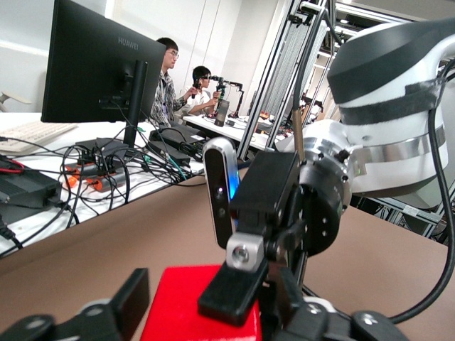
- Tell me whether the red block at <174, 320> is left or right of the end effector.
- left
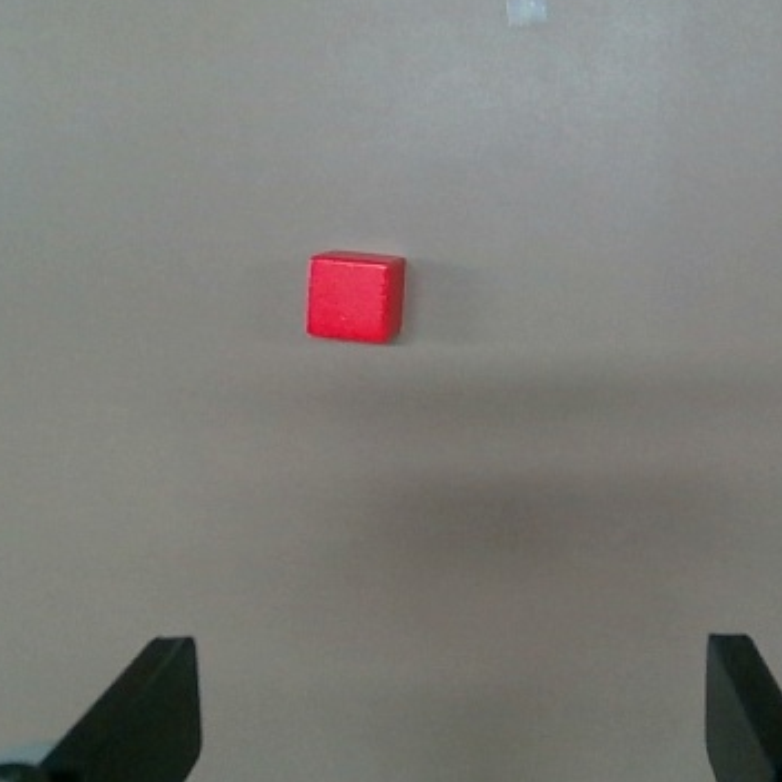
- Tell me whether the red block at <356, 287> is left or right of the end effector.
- left
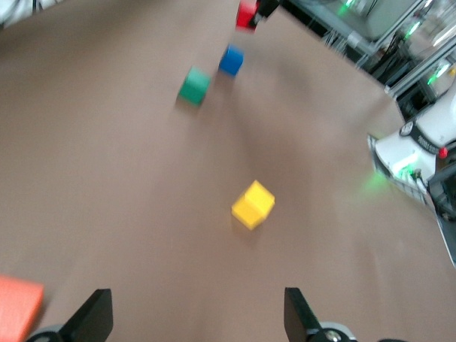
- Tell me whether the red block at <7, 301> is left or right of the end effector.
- left
